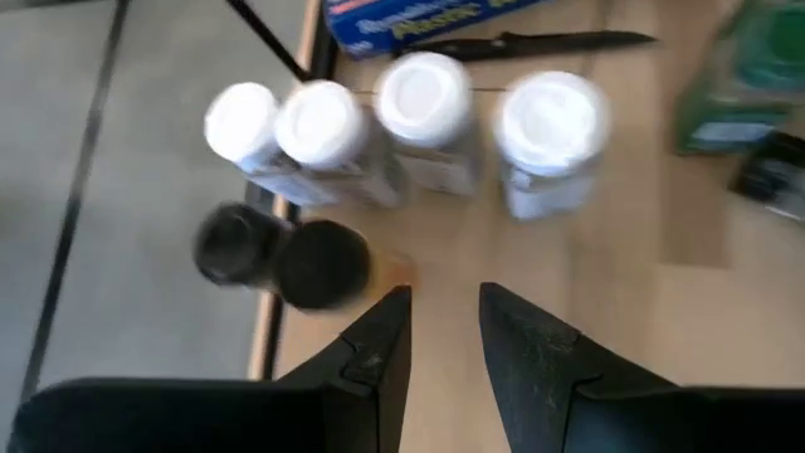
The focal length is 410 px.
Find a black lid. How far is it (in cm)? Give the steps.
Pixel: (239, 234)
Edge pixels: (221, 284), (249, 207)
Apparent span = √((249 − 221)² + (284 − 207)²) = 82 px
True span ≈ 4.2 cm
Distance = focal length × true span ÷ apparent span = 410 × 4.2 ÷ 82 = 21.0 cm
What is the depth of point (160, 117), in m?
1.520
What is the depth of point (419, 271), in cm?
28.3
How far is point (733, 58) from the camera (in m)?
0.218
